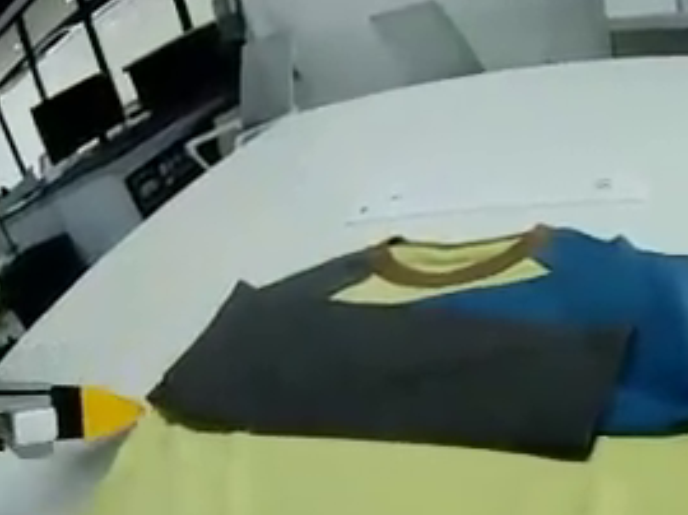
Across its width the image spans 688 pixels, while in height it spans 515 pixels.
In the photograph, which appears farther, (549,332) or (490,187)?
(490,187)

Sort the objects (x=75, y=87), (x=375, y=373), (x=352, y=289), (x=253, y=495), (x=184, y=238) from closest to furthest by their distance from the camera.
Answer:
(x=253, y=495), (x=375, y=373), (x=352, y=289), (x=184, y=238), (x=75, y=87)

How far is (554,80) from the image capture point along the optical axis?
0.803 m

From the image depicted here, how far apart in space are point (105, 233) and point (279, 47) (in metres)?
1.092

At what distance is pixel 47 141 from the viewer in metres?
2.523

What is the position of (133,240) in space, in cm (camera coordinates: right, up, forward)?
(-33.0, 3.5, 79.6)

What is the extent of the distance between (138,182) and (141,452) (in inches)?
81.27

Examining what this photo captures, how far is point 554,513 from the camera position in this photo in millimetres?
186

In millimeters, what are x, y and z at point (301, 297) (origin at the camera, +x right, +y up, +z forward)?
(-33, -30, 417)

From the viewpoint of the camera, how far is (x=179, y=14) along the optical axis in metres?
3.482

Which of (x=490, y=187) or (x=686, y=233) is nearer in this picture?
(x=686, y=233)

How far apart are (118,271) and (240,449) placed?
479mm

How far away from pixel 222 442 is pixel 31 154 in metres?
5.585

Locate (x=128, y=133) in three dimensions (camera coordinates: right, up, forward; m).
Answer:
(-1.196, 0.694, 2.735)

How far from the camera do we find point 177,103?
305.4cm

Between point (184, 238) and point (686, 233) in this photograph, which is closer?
point (686, 233)

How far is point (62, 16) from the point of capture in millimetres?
3898

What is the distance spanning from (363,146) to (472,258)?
414 millimetres

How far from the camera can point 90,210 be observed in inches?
89.14

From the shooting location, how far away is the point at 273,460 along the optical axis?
275mm

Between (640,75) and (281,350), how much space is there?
2.315 feet

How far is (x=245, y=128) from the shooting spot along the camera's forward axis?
229.2 cm

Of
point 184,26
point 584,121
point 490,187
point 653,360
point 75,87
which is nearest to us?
point 653,360
